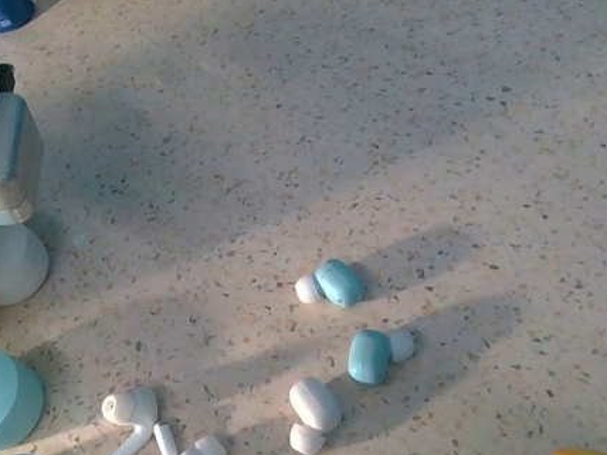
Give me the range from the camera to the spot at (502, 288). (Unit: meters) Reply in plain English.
In camera coordinates, the spot at (502, 288) has a depth of 0.222 meters.
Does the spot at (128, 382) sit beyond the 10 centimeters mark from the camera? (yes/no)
Yes
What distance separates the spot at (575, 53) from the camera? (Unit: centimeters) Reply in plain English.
The camera sees the spot at (575, 53) at a depth of 28.1 centimeters.
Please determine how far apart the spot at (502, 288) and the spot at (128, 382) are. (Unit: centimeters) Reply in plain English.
The real-world distance between the spot at (502, 288) and the spot at (128, 382) is approximately 15.7 centimeters.
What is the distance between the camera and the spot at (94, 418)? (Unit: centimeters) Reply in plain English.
In this image, the depth of the spot at (94, 418) is roughly 21.9 centimeters.
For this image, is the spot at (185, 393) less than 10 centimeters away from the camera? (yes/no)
No
